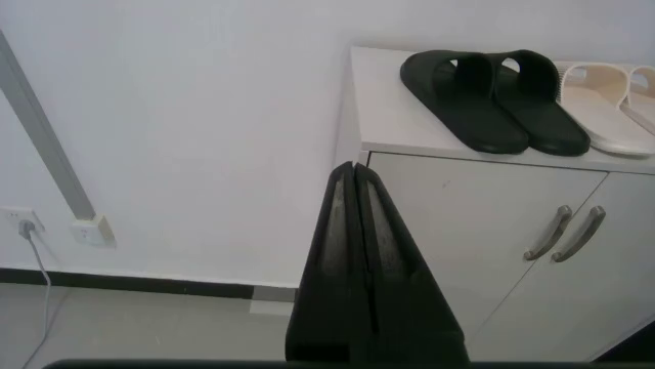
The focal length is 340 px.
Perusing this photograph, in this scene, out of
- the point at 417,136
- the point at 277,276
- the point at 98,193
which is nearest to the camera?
the point at 417,136

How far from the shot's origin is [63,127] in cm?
44.0

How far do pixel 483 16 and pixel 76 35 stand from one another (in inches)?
17.83

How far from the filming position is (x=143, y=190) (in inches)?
20.03

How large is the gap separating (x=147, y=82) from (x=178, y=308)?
0.45 m

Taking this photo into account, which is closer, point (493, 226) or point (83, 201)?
point (493, 226)

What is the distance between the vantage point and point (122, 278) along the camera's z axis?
64.0cm

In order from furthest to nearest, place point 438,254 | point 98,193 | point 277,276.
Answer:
point 277,276
point 98,193
point 438,254

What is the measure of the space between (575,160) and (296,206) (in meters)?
0.37

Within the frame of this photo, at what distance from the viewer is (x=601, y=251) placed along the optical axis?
298 millimetres

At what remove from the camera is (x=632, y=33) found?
38.3 cm

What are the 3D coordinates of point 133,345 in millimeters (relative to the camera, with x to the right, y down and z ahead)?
(-349, 288, 603)

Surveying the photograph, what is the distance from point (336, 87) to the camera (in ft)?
1.33

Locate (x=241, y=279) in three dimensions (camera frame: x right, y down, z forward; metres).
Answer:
(-0.165, 0.179, 0.653)

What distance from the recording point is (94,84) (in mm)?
404

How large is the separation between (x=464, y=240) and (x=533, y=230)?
5.8 centimetres

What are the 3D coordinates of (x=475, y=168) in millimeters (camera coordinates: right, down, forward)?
(104, -13, 232)

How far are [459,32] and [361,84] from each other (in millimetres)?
172

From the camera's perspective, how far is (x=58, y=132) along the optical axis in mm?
446

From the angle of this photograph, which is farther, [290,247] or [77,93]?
[290,247]

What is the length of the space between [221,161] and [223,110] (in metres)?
0.08

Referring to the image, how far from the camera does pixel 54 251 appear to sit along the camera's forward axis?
1.967 feet
